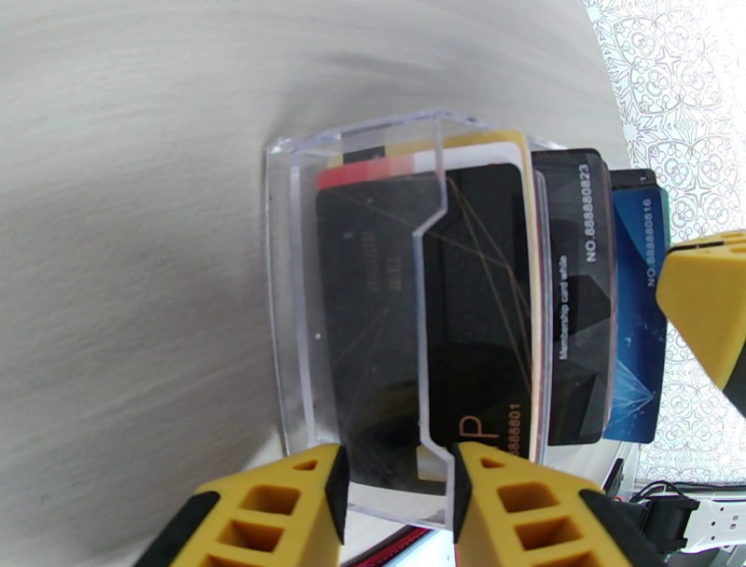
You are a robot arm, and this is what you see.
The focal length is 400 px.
**Question:** A card covers exactly one half of the image, left or right. Which half must it be if the black card at (576, 173) is showing?
(A) left (B) right
**Answer:** (A)

**Question:** If someone wants the gripper to touch the black card at (576, 173), which way, right or left, should they move it in the camera's view?
(A) left (B) right
**Answer:** (B)

